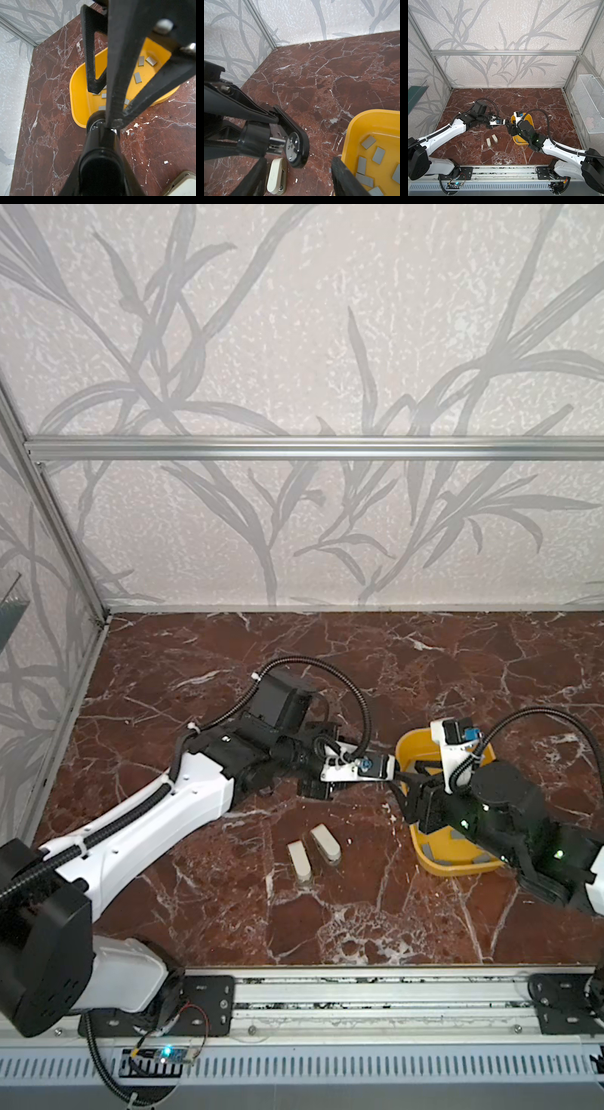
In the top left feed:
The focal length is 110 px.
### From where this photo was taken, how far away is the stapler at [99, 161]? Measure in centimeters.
6.1 centimeters.

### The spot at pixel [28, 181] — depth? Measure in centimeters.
37.6 centimeters.

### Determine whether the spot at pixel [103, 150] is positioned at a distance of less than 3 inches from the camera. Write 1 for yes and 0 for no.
1

